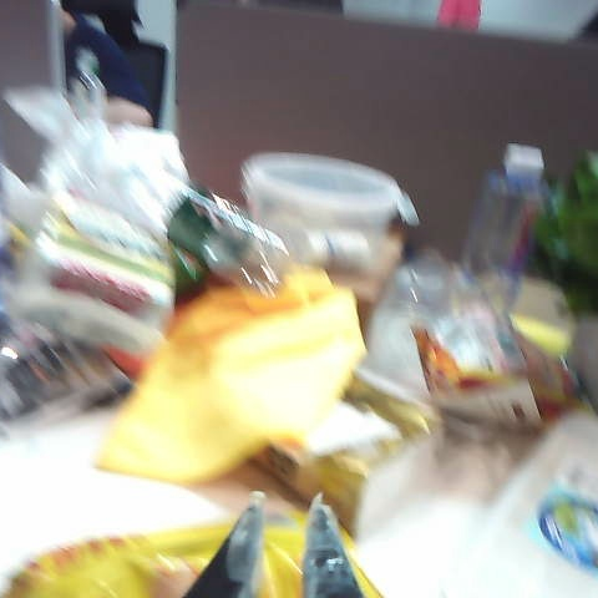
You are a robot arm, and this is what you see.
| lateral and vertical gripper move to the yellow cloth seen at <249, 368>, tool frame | 6.5 cm to the left and 19.9 cm down |
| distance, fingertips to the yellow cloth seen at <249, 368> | 35.5 cm |
